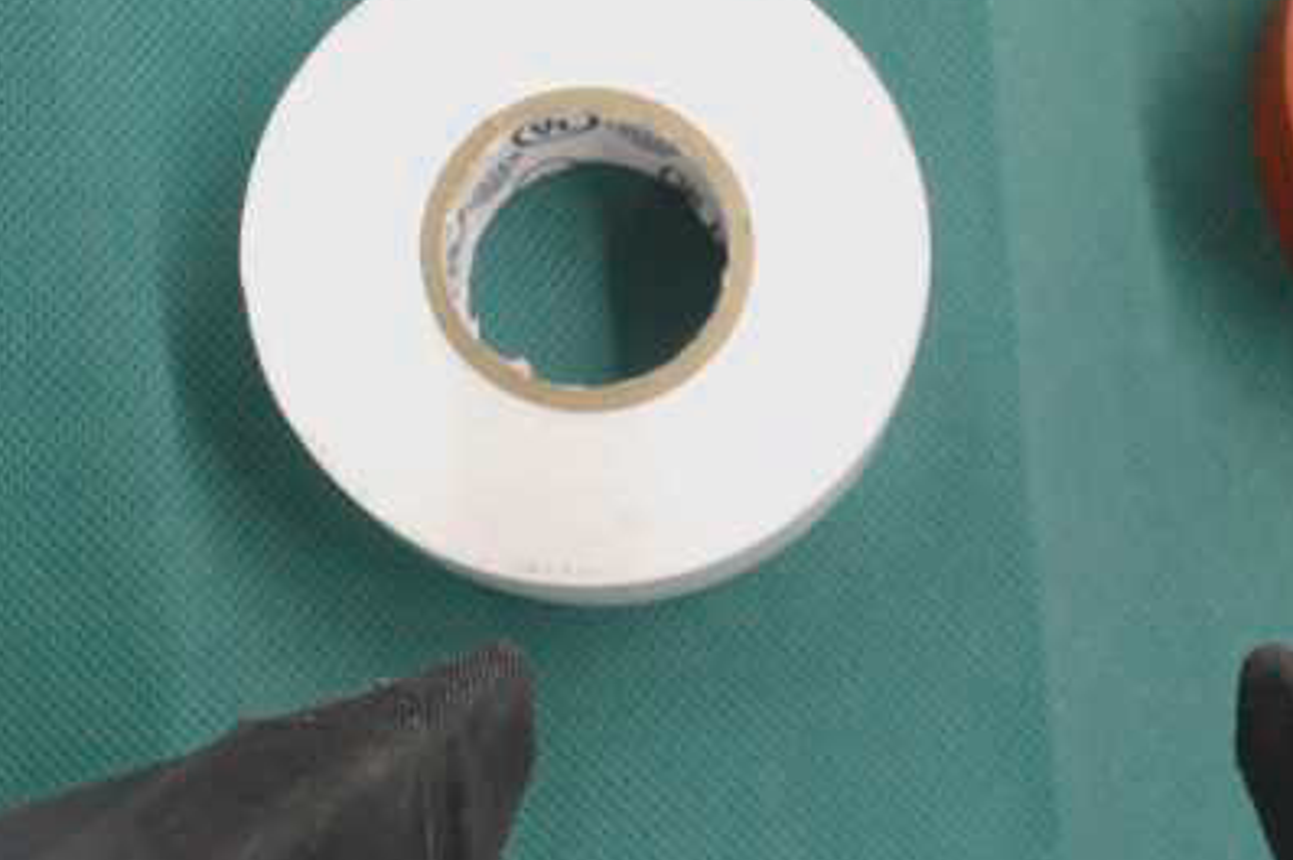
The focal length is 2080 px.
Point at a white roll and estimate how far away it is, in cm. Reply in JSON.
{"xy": [532, 53], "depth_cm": 23.0}
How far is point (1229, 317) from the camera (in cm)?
25.0
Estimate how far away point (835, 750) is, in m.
0.242
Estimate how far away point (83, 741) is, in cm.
23.8
